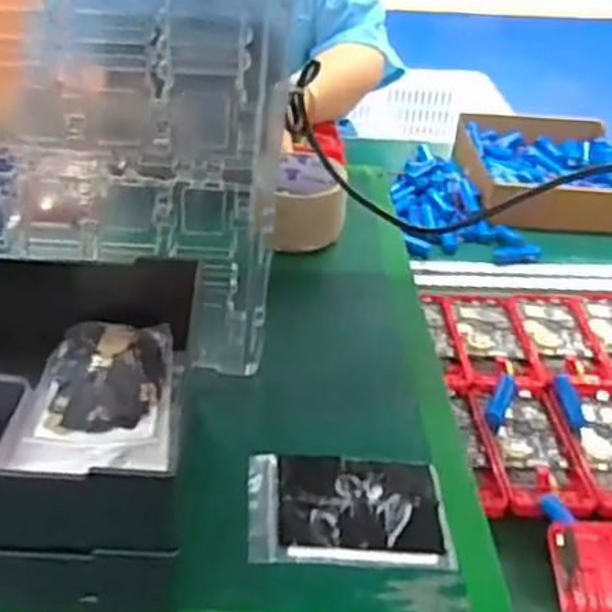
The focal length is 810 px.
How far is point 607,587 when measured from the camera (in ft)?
1.902

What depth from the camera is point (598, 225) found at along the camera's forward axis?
36.66 inches

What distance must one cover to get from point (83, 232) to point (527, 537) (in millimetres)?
372

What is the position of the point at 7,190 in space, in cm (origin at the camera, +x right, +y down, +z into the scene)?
(-16.6, -6.4, 43.7)

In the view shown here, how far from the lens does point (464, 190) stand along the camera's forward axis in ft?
3.102

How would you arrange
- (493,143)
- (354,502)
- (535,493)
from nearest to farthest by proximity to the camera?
(354,502), (535,493), (493,143)

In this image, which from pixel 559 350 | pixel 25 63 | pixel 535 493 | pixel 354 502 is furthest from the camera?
pixel 559 350

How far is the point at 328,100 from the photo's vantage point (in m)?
0.943

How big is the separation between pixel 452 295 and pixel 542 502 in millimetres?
243

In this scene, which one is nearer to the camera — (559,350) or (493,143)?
(559,350)

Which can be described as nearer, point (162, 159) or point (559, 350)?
point (162, 159)

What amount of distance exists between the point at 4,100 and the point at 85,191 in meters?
0.070

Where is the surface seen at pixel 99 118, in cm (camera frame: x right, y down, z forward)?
(-10.9, -9.9, 41.5)

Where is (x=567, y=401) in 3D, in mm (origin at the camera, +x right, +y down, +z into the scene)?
(211, 75, 698)

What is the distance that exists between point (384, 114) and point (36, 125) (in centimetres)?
194.5

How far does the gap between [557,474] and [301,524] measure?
0.257 m

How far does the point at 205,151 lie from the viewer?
0.419 m

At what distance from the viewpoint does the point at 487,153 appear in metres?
1.030

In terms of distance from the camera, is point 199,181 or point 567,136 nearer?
point 199,181

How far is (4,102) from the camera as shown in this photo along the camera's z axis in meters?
0.395

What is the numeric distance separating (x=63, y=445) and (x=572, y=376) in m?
0.472

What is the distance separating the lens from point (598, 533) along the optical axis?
59.3 cm

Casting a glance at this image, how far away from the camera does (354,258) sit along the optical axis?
26.97 inches
